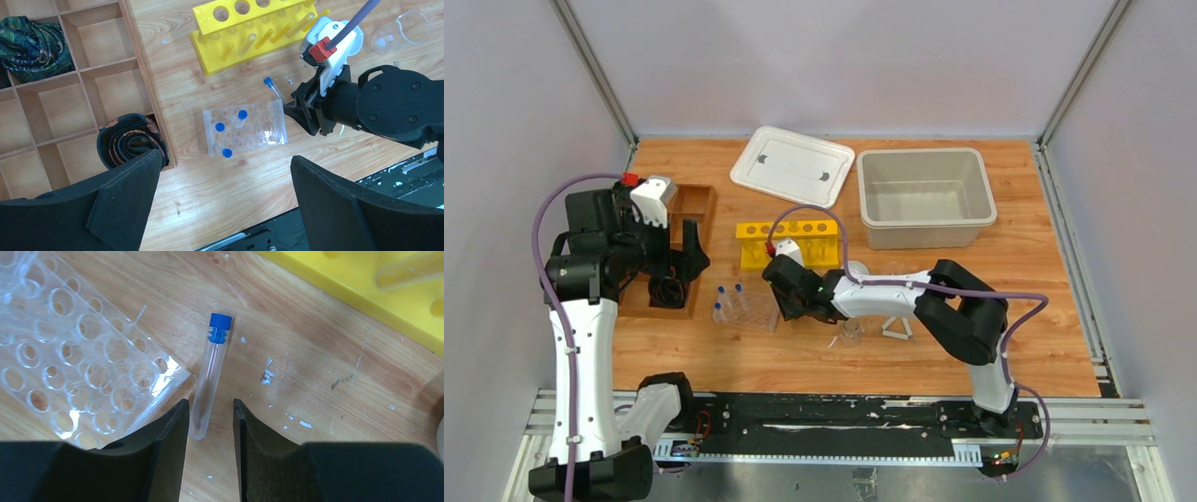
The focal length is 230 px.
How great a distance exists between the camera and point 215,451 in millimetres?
161

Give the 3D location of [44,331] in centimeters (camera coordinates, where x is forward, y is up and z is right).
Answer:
(15.5, 3.1, -12.2)

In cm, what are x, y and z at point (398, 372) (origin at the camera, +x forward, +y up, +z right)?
(13.7, 0.2, 11.0)

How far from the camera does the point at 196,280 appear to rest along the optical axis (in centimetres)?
13.9

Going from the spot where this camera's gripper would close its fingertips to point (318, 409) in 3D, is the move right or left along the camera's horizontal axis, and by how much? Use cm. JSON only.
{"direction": "right", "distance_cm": 7.0}

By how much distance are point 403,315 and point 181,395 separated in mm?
138

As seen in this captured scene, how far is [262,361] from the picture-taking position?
0.145 meters

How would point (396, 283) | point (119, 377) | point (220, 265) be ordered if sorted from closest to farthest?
point (396, 283) < point (220, 265) < point (119, 377)

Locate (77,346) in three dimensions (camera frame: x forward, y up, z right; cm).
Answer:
(15.5, 2.0, -9.9)

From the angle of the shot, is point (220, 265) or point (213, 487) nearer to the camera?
point (220, 265)

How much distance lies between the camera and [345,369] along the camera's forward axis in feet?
0.460

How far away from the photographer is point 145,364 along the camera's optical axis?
0.500 ft

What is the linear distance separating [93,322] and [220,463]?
5.21 inches

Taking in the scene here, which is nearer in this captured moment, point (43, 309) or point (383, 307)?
point (383, 307)

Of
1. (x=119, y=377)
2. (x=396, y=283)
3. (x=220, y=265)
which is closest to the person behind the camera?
(x=396, y=283)

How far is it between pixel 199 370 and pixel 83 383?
8.5cm

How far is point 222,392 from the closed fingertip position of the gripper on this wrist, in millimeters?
11

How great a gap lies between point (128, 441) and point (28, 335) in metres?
0.139

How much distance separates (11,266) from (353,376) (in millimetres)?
235

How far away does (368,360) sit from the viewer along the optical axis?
0.138 meters

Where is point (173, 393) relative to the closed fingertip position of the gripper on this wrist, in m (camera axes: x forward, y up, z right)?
(0.006, 0.007, -0.026)

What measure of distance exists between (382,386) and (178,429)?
0.418 feet

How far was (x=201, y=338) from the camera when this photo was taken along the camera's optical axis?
0.478 feet

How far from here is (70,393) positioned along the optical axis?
0.163 m

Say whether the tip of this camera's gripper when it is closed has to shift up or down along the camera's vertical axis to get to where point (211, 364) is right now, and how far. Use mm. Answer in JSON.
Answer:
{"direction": "up", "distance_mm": 26}

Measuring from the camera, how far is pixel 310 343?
139 mm
